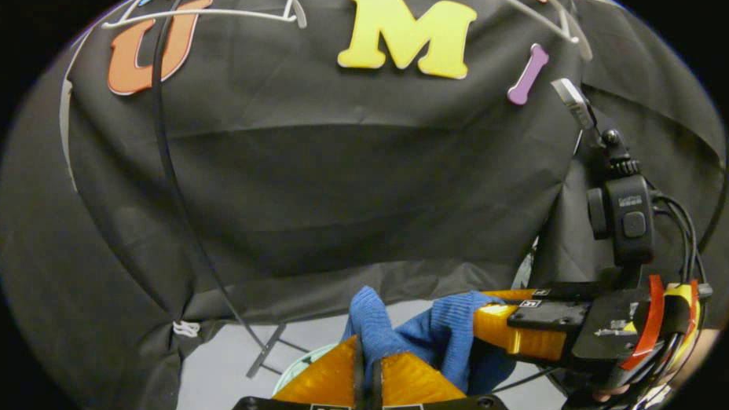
Input: Is the distance from the camera to pixel [236, 221] greater than the distance to pixel [276, 359]?
Output: no
Input: Is the distance from the camera to pixel [272, 104] greater than the distance to pixel [441, 378]?
Output: yes
Input: Is the distance from the camera to pixel [358, 150] greater than the distance to pixel [334, 287]?
Output: no
Input: Say how far pixel [276, 359] is from pixel [236, 221].
Output: about 24.0 in
Input: What's the camera depth reading for pixel [519, 151]?
Output: about 28.1 in
Input: Pixel [272, 104] and pixel [441, 378]: distance?
Output: about 23.1 in
